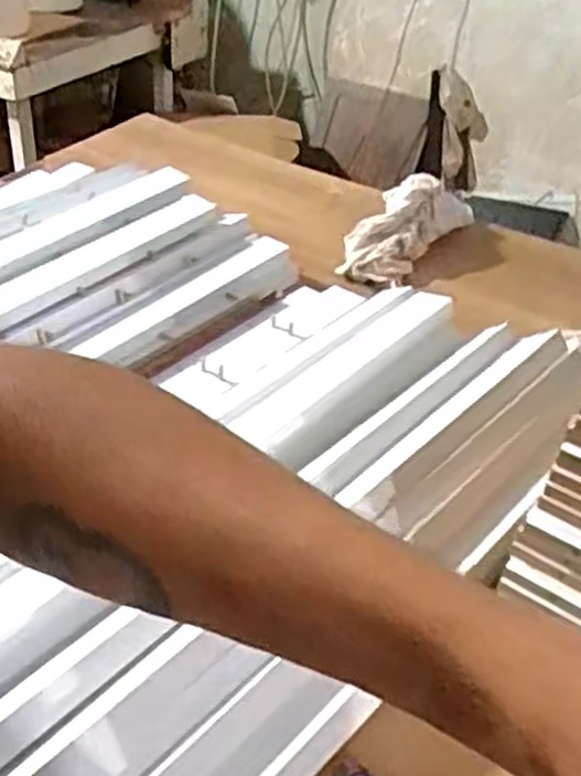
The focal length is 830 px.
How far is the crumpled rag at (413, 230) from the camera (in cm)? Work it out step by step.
Edges: (346, 279), (448, 189)
True size ≈ 20.7 cm
Apparent size = √((448 − 346)² + (279 − 189)²) = 136 px
Distance = focal length × true size / apparent size = 830 × 20.7 / 136 = 126.3 cm
